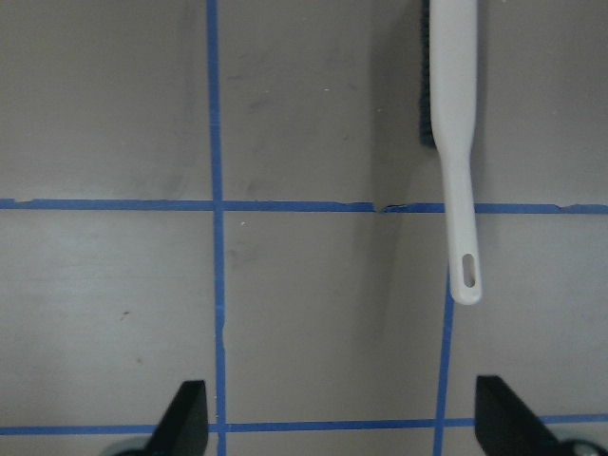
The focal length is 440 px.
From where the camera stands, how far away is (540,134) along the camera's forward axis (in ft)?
1.42

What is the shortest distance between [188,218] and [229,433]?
23.6cm

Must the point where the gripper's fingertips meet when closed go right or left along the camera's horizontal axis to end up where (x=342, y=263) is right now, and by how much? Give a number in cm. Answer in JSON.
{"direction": "right", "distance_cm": 2.5}

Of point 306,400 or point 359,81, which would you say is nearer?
point 359,81

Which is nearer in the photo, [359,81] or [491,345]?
[359,81]

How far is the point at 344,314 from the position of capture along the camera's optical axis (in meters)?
0.45

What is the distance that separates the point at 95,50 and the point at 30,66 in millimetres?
60

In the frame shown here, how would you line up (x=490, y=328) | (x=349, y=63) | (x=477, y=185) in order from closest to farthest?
1. (x=349, y=63)
2. (x=477, y=185)
3. (x=490, y=328)

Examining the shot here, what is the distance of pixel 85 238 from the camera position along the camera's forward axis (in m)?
0.42

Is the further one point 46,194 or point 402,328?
point 402,328

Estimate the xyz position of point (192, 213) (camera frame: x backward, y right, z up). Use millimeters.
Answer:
(-425, -109, 16)

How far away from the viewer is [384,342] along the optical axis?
463 millimetres

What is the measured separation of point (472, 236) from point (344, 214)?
0.405 feet

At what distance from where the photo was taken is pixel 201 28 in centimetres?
39.5

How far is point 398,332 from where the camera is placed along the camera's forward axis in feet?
1.51

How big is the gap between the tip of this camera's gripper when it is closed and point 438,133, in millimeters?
275

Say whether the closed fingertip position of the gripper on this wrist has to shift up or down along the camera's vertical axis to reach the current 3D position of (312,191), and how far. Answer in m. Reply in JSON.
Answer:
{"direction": "up", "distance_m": 0.095}

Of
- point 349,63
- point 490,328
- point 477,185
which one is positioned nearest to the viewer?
point 349,63

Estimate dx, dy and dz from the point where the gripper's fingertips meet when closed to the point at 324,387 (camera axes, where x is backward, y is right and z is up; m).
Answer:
(-0.308, 0.008, -0.109)

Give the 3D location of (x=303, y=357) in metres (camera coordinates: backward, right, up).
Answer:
(-0.460, -0.002, -0.134)

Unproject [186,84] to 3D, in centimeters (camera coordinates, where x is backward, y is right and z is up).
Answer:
(-40.3, -10.8, 13.3)

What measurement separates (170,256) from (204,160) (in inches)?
3.93

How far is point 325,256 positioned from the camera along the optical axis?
1.448 feet

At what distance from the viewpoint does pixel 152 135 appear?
1.343 feet

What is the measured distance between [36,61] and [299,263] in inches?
11.89

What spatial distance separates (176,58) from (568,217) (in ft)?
1.36

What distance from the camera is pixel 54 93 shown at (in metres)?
0.40
